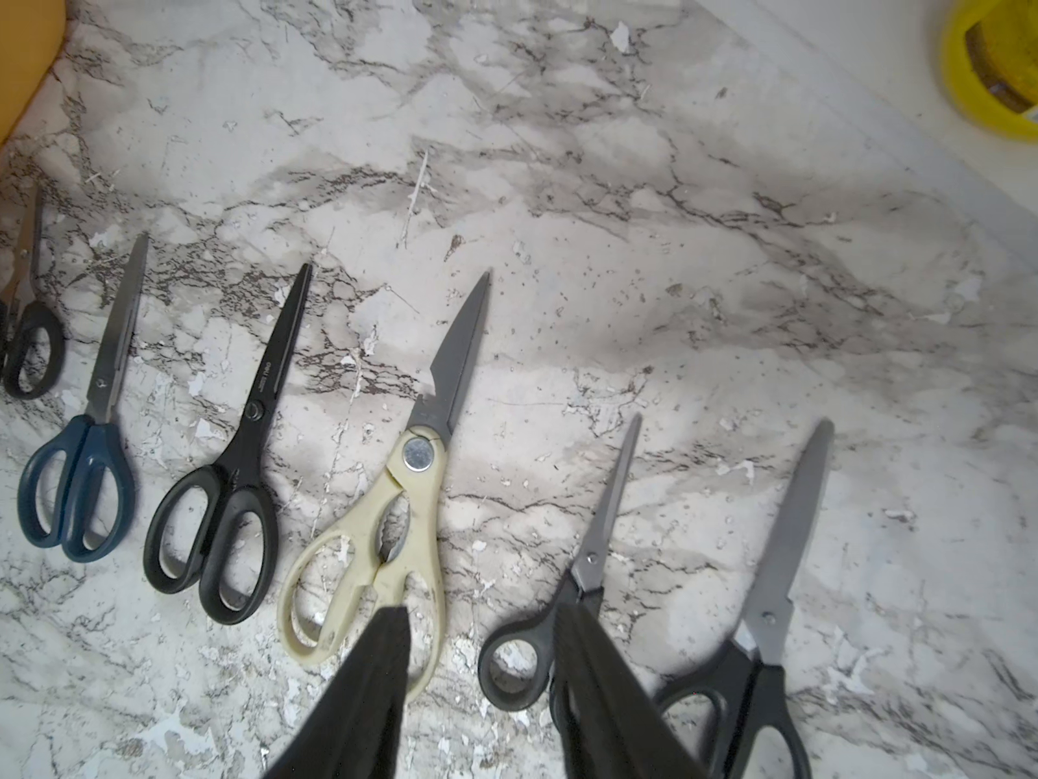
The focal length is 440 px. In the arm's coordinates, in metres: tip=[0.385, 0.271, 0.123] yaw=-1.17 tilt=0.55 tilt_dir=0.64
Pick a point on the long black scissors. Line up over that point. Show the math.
Long black scissors: at (741, 680)
Spot straight below the gripper: (507, 518)
Error right in the image ~ 0.099 m
Error up in the image ~ -0.057 m
Image right, in the arm's axes = (cos(yaw), sin(yaw)) = (cos(-1.17), sin(-1.17)) = (0.390, -0.921)
Image up, in the arm's axes = (-sin(yaw), cos(yaw)) = (0.921, 0.390)
Move = error right * image right + error up * image up = 0.099 * (0.390, -0.921) + (-0.057) * (0.921, 0.390) = (-0.014, -0.113) m
Goal = tip + move = (0.385, 0.271) + (-0.014, -0.113) = (0.371, 0.158) m
Distance to move = sqrt((-0.014)**2 + (-0.113)**2) = 0.114 m
Lined up already (within 0.02 m)? 0.114 >= 0.02, so no
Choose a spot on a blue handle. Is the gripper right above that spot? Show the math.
Blue handle: at (100, 456)
Spot straight below the gripper: (507, 518)
Error right in the image ~ -0.218 m
Error up in the image ~ 0.025 m
Image right, in the arm's axes = (cos(yaw), sin(yaw)) = (cos(-1.17), sin(-1.17)) = (0.390, -0.921)
Image up, in the arm's axes = (-sin(yaw), cos(yaw)) = (0.921, 0.390)
Move = error right * image right + error up * image up = -0.218 * (0.390, -0.921) + 0.025 * (0.921, 0.390) = (-0.062, 0.211) m
Goal = tip + move = (0.385, 0.271) + (-0.062, 0.211) = (0.323, 0.482) m
Distance to move = sqrt((-0.062)**2 + 0.211**2) = 0.220 m
Lined up (within 0.02 m)? 0.220 >= 0.02, so no
